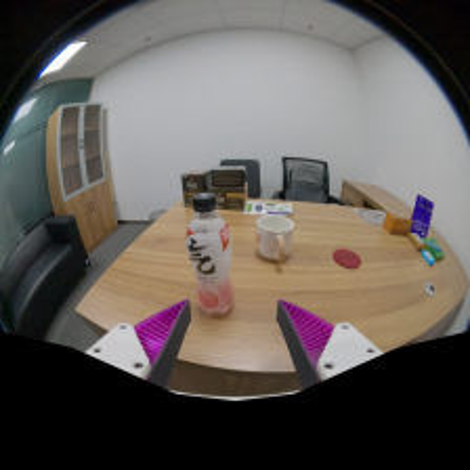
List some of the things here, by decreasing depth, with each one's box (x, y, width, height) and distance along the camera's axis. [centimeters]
black office chair: [220, 159, 42, 40], 157.6 cm
black office chair: [271, 157, 75, 49], 133.3 cm
dark brown box: [208, 183, 40, 29], 71.4 cm
dark brown box: [180, 170, 30, 38], 70.7 cm
dark brown box: [210, 166, 35, 21], 67.4 cm
red round coaster: [334, 250, 27, 19], 43.5 cm
white mug: [256, 216, 38, 46], 40.4 cm
pink plastic bottle: [187, 193, 46, 124], 23.1 cm

